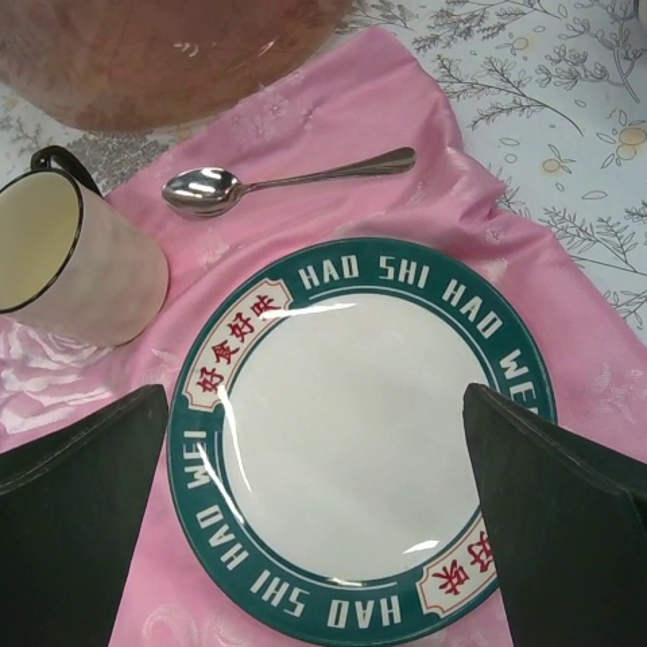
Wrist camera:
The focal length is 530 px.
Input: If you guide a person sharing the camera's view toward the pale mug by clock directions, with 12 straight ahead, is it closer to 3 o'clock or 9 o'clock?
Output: 9 o'clock
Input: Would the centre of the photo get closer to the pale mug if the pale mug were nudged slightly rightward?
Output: yes
